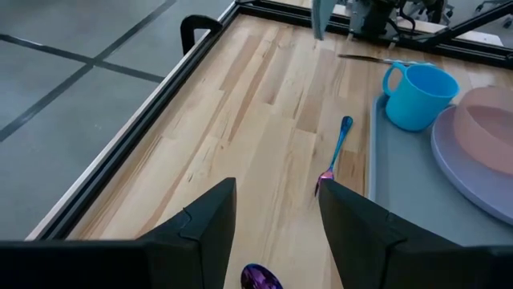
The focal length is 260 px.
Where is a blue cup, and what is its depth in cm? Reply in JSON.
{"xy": [414, 111], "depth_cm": 43.4}
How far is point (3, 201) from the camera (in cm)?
120.2
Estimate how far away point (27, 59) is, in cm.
187.8
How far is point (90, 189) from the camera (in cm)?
35.0
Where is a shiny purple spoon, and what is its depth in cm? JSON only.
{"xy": [257, 277], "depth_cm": 28.2}
